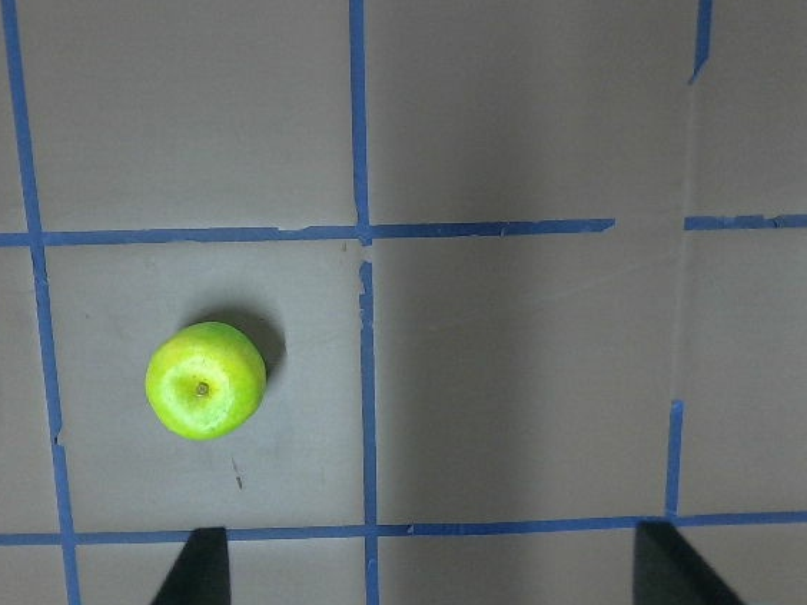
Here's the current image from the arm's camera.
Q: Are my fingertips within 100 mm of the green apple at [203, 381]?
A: No.
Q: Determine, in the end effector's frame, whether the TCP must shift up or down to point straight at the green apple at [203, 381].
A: Down.
